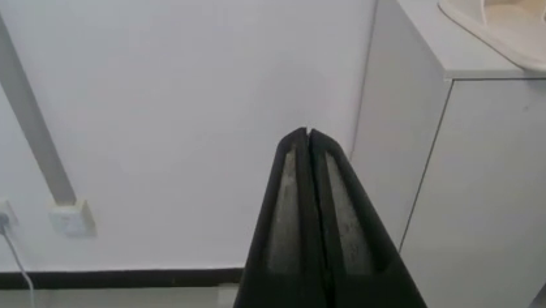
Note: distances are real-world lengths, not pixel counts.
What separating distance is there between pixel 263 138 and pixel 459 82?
1.560 feet

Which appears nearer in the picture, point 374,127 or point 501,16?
point 501,16

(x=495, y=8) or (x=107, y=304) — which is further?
(x=107, y=304)

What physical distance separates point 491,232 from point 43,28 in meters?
0.786

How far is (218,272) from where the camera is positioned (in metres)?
1.120

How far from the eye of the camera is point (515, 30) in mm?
479

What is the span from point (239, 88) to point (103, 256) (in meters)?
0.601

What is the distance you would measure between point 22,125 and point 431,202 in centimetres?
73.2

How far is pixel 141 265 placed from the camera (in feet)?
3.616

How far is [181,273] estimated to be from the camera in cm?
111.4

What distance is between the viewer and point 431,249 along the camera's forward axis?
63.8 centimetres

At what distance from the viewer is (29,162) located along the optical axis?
86.9 cm

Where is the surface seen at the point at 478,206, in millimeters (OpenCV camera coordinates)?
(283, 73, 580)

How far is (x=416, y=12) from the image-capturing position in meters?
0.560

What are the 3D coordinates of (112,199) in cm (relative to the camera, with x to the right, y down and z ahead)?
(-36.3, 10.1, 94.8)

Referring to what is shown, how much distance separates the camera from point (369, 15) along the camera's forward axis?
72.3 cm

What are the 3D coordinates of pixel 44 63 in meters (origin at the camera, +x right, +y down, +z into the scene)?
(-0.404, -0.160, 0.744)

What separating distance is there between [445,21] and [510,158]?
0.624 feet

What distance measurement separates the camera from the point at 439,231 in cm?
60.8

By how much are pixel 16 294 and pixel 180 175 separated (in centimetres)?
61.6

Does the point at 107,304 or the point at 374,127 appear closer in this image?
the point at 374,127

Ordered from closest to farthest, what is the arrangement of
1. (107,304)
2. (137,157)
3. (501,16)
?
(501,16) < (137,157) < (107,304)

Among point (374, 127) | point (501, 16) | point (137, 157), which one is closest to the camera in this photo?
point (501, 16)
